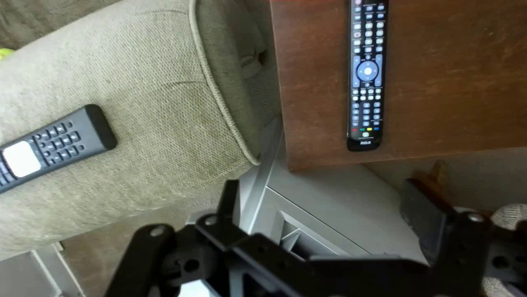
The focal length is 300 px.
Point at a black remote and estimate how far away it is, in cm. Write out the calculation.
Location: (77, 136)
Edge pixels: (43, 127), (58, 167)
Apparent span = √((58 - 43)² + (167 - 127)²) = 43 px
True span ≈ 4.6 cm
Distance from the camera = focal length · true span / apparent span = 300 · 4.6 / 43 = 32.1 cm
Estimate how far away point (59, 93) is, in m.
0.34
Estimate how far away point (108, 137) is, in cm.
32.7
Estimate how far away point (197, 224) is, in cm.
11.3
